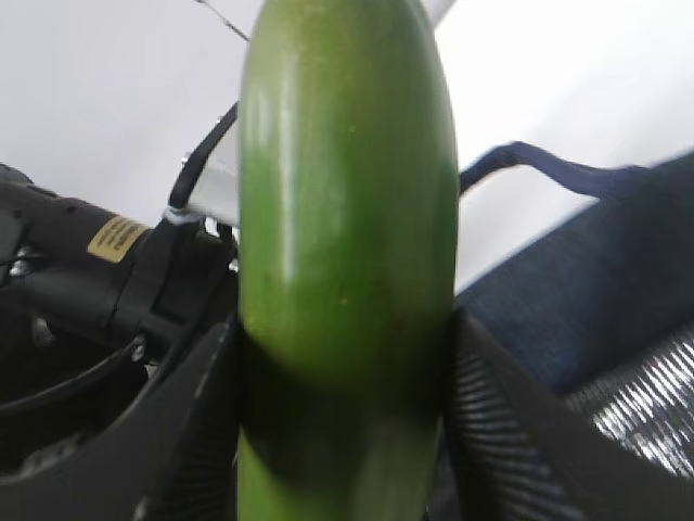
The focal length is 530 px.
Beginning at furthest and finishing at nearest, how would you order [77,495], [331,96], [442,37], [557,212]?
[442,37] > [557,212] > [331,96] > [77,495]

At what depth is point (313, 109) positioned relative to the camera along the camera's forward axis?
0.088 metres

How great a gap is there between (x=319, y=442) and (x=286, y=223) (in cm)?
4.3

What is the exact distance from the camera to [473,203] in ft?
1.713

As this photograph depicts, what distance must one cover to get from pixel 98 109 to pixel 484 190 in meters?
0.663

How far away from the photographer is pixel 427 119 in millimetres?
93

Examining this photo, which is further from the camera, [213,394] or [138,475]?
[213,394]

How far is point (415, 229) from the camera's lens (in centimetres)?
9.5

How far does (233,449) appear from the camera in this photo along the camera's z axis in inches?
4.15

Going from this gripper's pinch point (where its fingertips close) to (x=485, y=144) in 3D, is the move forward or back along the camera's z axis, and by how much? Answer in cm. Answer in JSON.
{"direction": "forward", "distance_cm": 42.8}

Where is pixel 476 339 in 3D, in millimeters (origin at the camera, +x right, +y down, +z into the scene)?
(25, 19, 104)

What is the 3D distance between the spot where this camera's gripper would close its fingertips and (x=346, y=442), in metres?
0.023

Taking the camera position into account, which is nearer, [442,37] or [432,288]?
[432,288]

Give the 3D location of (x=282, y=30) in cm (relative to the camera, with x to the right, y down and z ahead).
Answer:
(-1.1, -3.5, 9.0)

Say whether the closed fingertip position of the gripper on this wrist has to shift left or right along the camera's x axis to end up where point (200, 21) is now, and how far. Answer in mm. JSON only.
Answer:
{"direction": "left", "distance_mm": 228}

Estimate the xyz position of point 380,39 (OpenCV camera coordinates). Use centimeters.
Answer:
(0.5, -3.3, 8.8)

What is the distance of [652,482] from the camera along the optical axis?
6.3 centimetres

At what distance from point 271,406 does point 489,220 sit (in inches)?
16.67

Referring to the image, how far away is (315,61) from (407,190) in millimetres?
26

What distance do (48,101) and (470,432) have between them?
94.5 centimetres

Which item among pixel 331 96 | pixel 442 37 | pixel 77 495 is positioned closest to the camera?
pixel 77 495

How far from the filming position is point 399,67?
89 mm

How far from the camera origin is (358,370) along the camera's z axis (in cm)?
9.8

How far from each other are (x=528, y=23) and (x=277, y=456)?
1.954 ft

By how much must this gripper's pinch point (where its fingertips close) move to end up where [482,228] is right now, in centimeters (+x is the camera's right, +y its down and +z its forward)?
(12.5, -3.7, 37.8)

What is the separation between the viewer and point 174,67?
0.852 metres

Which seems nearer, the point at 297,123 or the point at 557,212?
the point at 297,123
